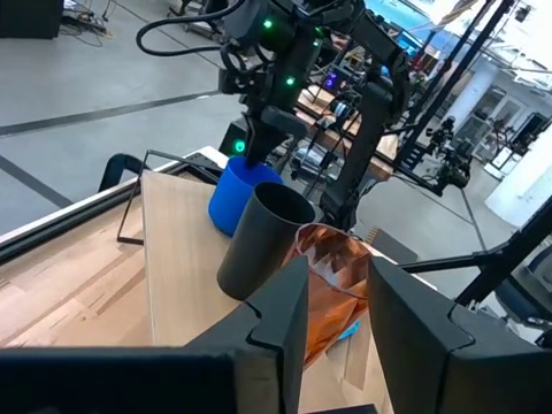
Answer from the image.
The along-axis distance from the fingertips to the black cup works out to 26.2 centimetres.
The along-axis distance from the fingertips to the tumbler works out to 21.1 centimetres.
Relative to the end effector, the black cup falls on the left.
